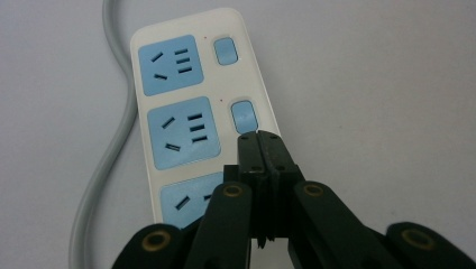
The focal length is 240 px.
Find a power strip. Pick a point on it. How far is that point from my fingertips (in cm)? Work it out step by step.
Where the fingertips would meet: at (258, 150), depth ≈ 11.4 cm
Power strip: at (203, 101), depth ≈ 13.1 cm
Forward = object depth - fingertip depth = 13.1 - 11.4 = 1.7 cm
Right of the fingertips ≈ -2.8 cm
Down from the fingertips ≈ -2.5 cm
Straight-line distance = √(forward² + right² + down²) = √(1.7² + (-2.8)² + (-2.5)²) = 4.1 cm
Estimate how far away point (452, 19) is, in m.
0.176
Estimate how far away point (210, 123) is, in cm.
12.8
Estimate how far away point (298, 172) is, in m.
0.076
